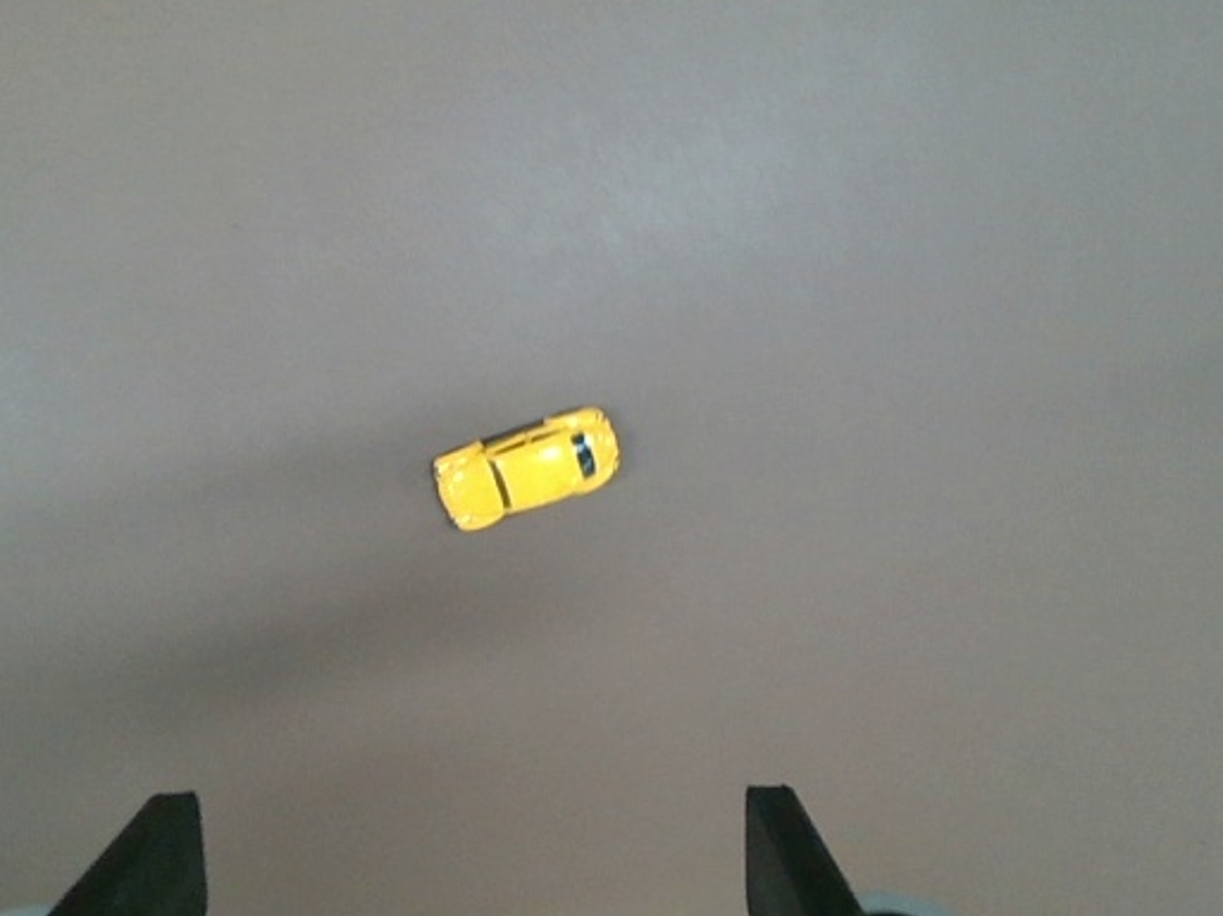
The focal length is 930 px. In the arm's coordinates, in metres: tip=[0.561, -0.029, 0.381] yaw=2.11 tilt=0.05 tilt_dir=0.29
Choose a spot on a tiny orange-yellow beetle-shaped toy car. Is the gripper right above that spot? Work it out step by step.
Tiny orange-yellow beetle-shaped toy car: at (525, 471)
Spot straight below the gripper: (522, 463)
Offset right in the picture ≈ 0.002 m
Offset up in the picture ≈ -0.005 m
Picture right, in the arm's axes = (cos(yaw), sin(yaw)) = (cos(2.11), sin(2.11)) = (-0.513, 0.858)
Picture up, in the arm's axes = (-sin(yaw), cos(yaw)) = (-0.858, -0.513)
Move = offset right * picture right + offset up * picture up = 0.002 * (-0.513, 0.858) + (-0.005) * (-0.858, -0.513) = (0.003, 0.004) m
Goal = tip + move = (0.561, -0.029) + (0.003, 0.004) = (0.564, -0.025) m
Length of the move = sqrt(0.003^2 + 0.004^2) = 0.005 m
Lined up (within 0.02 m)? 0.005 < 0.02, so yes
